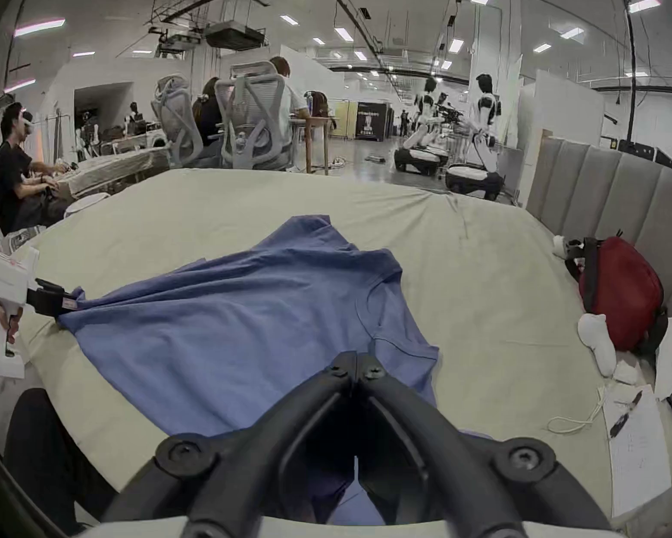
Is the point at (547, 95) farther from the camera than the point at (362, 208), or is it the other way around?

point at (547, 95)

Find the distance between the point at (555, 210) and the camera. Use meters. Roughly is fine.

0.47

What's the distance from my viewpoint to the point at (158, 200) (meters)? Roughly is fine.

0.83

Quick one: the point at (434, 260) or the point at (182, 113), which is farther out from the camera?

point at (182, 113)

How far is the point at (539, 209) from where the picture was taken (meters)? Roughly is fine.

0.51

